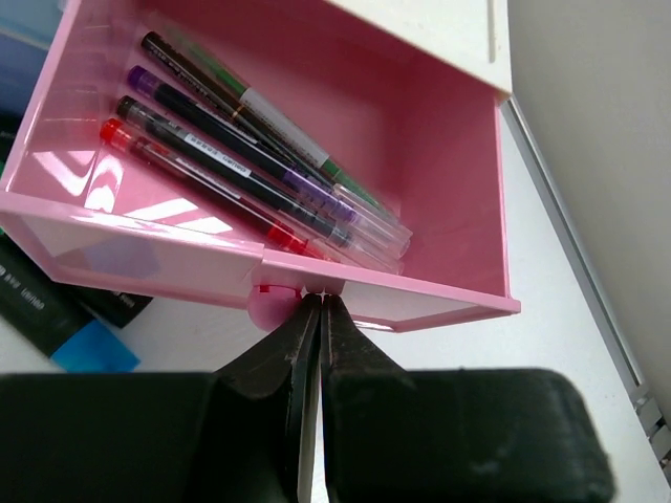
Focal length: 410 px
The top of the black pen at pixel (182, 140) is 9.7 centimetres above the table.
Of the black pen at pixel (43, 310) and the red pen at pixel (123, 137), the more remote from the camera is the black pen.
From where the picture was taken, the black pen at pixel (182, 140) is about 16.9 centimetres away.
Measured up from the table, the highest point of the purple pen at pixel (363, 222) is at 9.8 centimetres.
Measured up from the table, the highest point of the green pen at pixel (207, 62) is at 9.6 centimetres.
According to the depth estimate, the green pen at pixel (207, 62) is 18.1 centimetres from the camera.
